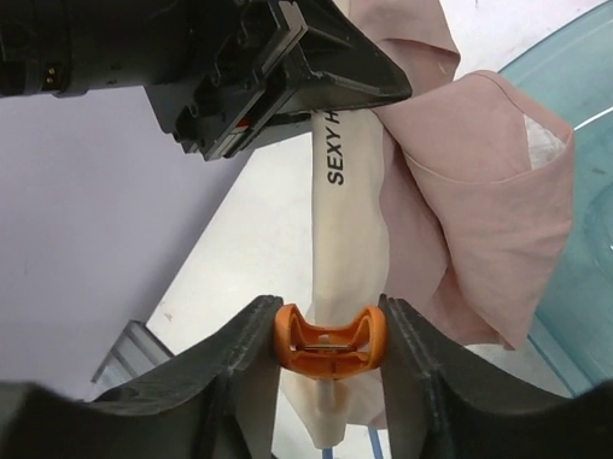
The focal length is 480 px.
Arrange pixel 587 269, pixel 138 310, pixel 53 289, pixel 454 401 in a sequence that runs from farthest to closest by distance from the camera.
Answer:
pixel 138 310 → pixel 53 289 → pixel 587 269 → pixel 454 401

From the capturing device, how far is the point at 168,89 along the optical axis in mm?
171

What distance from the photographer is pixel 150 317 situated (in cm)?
59.7

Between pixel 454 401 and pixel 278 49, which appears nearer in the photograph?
pixel 454 401

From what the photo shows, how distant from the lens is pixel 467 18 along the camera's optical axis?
0.51 meters

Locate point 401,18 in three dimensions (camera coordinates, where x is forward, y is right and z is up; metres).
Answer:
(0.217, 0.043, 0.096)

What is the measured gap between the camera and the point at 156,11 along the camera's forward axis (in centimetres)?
13.8

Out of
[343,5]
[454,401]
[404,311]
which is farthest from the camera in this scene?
[343,5]

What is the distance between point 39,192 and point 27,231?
0.04 metres

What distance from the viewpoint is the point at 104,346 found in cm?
59.1

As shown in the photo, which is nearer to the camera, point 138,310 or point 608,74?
point 608,74

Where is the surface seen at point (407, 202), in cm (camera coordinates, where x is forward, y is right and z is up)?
(21.4, 4.6, 1.2)

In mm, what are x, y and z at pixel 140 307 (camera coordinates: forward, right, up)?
(603, -207, -99)

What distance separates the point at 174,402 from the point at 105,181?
1.646 ft

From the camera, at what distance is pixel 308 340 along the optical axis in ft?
0.44

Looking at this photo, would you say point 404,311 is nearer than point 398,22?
Yes

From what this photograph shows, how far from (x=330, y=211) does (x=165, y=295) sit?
47.3cm

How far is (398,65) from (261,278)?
1.122 ft

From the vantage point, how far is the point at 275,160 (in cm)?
58.9

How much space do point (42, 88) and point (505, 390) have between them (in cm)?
14.0

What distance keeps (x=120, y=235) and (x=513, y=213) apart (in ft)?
1.51

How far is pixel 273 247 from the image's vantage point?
20.91 inches

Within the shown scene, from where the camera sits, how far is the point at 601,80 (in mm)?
377
